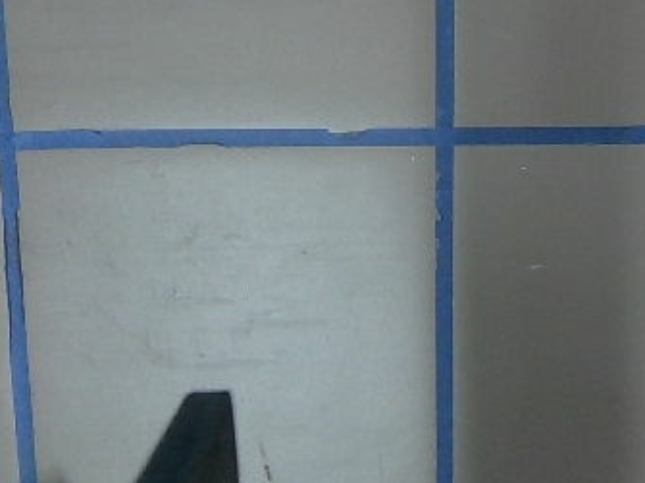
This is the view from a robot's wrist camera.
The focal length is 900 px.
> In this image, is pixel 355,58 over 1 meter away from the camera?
no
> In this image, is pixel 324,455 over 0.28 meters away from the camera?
yes
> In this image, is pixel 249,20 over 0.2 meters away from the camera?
yes
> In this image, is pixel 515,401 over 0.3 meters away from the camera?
yes
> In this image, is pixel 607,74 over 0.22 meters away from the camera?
yes
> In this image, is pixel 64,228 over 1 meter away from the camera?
no
